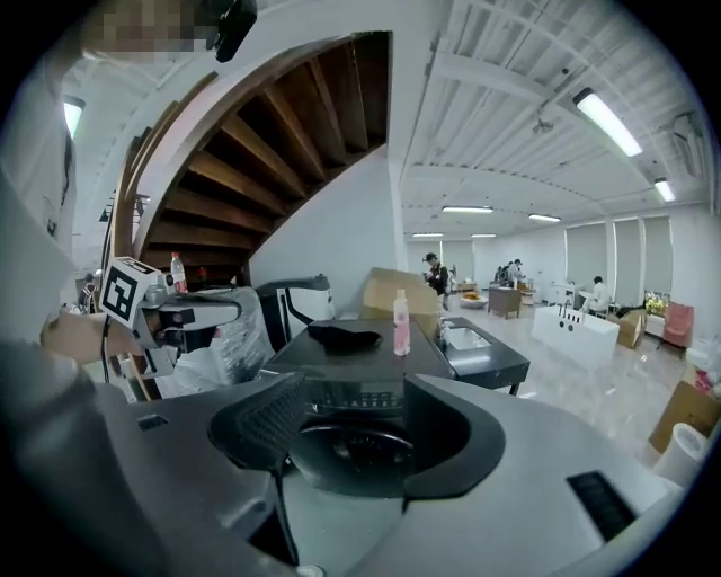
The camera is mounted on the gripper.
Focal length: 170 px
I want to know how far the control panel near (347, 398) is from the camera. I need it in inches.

Approximately 16.6 inches

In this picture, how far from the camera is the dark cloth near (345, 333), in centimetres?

Approximately 66.3 centimetres

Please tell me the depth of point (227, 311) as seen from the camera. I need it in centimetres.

Approximately 19.9 centimetres

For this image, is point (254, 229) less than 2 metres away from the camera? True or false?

True

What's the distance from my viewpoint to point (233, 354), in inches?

Approximately 25.7 inches

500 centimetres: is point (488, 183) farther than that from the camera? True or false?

False

